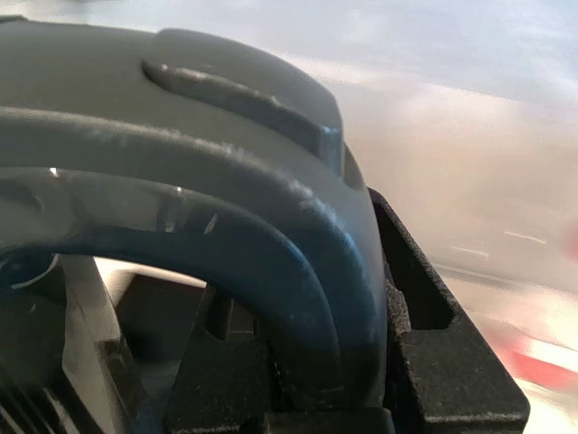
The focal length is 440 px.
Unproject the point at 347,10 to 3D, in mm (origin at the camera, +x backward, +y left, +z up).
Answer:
(-313, -41, 148)

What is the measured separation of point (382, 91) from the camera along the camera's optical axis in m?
0.346

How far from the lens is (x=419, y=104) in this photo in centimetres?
34.7

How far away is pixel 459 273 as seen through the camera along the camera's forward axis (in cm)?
45.5

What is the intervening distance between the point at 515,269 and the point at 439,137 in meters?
0.171

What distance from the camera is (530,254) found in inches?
16.51

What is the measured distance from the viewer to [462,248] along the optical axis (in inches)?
17.03

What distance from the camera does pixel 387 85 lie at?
1.122 feet

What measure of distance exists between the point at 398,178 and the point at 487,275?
0.490 ft

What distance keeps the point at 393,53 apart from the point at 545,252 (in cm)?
24.1

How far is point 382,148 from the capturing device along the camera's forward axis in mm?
379

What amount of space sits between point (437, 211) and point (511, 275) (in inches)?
4.34

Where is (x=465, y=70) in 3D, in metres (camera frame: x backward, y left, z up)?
(-0.324, -0.129, 0.107)

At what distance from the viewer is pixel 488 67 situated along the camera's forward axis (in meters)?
0.319

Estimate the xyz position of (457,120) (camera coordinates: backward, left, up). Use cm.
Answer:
(-35.0, -13.4, 7.7)

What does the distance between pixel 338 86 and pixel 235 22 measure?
9.4 centimetres

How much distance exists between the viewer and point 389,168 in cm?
39.1

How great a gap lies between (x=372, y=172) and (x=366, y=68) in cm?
9.6
